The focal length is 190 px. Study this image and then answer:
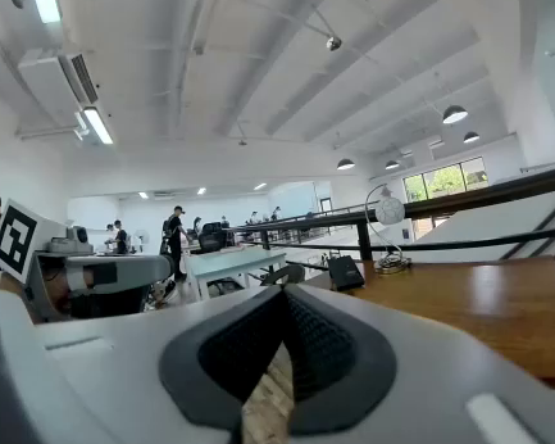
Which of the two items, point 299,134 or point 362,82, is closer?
point 362,82

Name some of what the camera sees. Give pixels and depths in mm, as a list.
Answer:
- telephone [344,273]: 859 mm

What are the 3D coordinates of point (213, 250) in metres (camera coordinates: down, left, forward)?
(0.502, 1.084, 3.249)

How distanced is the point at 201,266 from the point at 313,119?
4.974 meters

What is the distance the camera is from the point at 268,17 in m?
1.856

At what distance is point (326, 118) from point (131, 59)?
4924 mm

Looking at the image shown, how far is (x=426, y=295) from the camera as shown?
1.825 feet

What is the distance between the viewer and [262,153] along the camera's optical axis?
211.79 inches

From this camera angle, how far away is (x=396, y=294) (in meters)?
0.638

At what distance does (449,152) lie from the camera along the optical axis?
4.639 metres

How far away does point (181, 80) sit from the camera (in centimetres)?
254.5

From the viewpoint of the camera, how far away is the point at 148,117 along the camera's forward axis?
3.487m

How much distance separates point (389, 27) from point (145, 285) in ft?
14.006

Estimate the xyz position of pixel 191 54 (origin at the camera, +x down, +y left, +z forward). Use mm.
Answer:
(-2367, 1285, 2070)

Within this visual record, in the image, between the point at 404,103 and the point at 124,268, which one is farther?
the point at 404,103

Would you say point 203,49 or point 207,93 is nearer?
point 203,49

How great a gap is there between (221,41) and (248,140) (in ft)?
10.162

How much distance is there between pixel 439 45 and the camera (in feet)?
7.094
